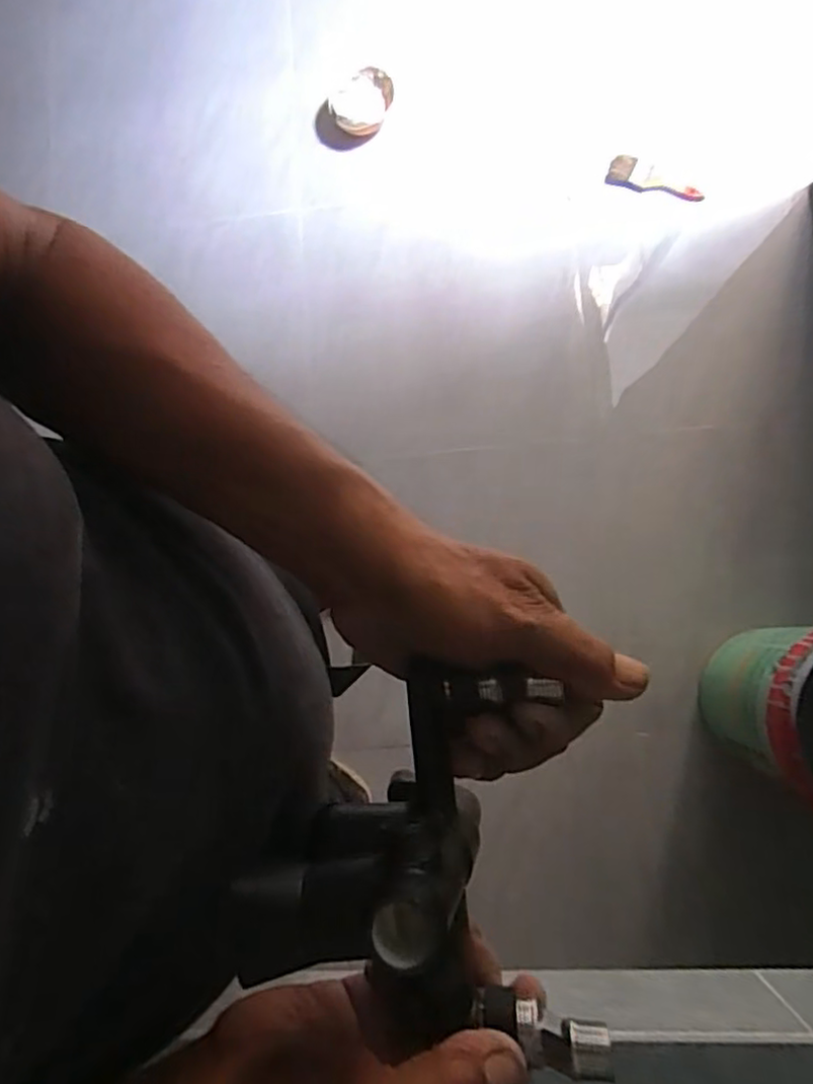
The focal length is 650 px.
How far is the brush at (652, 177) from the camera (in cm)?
142.4
